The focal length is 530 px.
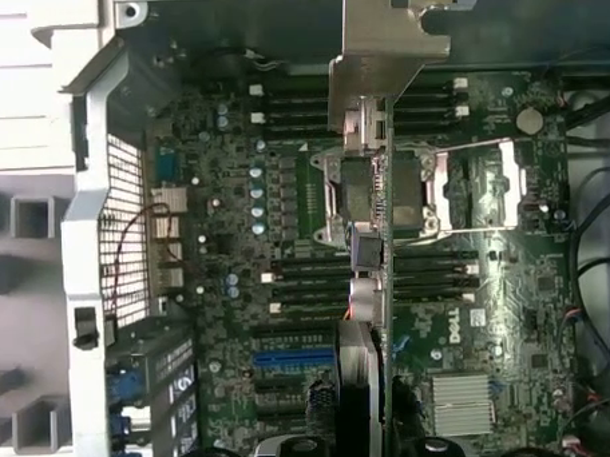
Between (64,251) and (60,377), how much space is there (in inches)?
8.21

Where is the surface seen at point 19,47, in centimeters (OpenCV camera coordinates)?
(-22.1, -14.0, 42.4)

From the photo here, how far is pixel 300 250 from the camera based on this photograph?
0.390 meters

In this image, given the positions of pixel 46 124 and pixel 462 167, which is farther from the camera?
pixel 46 124

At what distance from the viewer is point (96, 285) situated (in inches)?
9.59

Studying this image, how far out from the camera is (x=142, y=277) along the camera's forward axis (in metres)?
0.347

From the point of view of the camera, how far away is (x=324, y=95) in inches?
15.43

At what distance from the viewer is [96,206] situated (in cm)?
25.1

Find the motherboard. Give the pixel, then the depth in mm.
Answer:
(474, 322), 384 mm

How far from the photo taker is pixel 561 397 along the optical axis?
381 millimetres

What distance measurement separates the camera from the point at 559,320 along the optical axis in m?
0.383

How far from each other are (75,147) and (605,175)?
0.371m

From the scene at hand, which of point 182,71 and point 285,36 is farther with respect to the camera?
point 182,71

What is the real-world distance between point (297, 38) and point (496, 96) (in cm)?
16.4

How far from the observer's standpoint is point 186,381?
36.2 cm

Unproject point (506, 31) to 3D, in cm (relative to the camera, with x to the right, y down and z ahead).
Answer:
(12.4, -12.1, 31.9)

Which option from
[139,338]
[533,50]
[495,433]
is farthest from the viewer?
[495,433]

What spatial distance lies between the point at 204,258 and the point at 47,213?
4.59 inches
